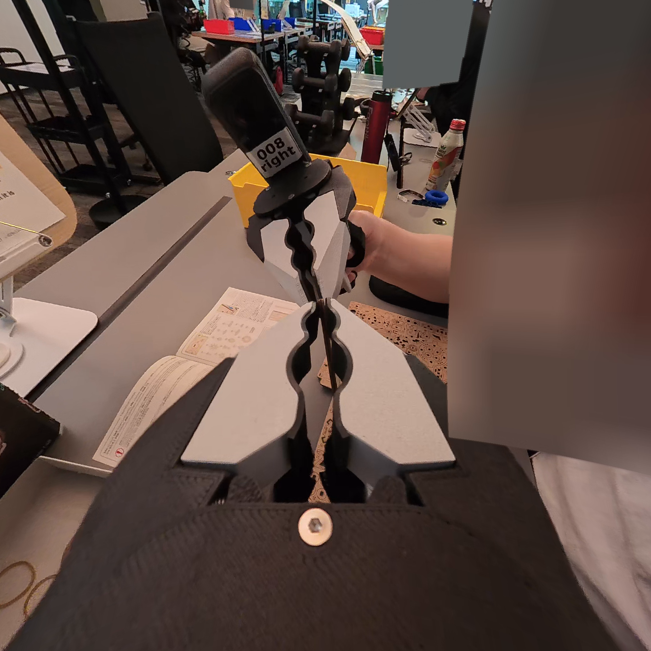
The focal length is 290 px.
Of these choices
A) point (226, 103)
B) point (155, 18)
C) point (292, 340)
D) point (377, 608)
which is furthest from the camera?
point (155, 18)

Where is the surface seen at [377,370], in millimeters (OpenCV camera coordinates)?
(16, 14, 90)

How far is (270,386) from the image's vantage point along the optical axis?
3.31 inches

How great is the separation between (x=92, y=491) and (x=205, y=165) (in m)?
1.109

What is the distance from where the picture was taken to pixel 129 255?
1.736ft

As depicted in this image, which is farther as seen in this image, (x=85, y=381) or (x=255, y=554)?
(x=85, y=381)

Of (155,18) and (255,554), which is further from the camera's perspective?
(155,18)

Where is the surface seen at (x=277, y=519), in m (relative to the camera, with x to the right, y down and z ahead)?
(-0.009, 0.035, 0.051)

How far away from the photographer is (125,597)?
42 mm

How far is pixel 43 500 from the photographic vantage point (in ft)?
0.870

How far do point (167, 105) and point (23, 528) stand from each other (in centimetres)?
110.2

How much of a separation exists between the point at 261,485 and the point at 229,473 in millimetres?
11

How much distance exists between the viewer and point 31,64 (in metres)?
1.690

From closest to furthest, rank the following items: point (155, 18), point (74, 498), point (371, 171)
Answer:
point (74, 498) < point (371, 171) < point (155, 18)

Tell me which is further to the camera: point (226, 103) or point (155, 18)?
point (155, 18)

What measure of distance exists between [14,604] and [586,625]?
0.375 m

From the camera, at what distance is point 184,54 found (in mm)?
3357

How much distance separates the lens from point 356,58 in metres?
3.849

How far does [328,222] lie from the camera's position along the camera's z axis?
7.50 inches

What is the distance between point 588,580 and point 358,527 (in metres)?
0.329

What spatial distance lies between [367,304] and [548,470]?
30.9 cm

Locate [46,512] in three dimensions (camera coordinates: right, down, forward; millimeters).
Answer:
(-257, 172, 259)

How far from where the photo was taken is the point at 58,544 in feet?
0.804
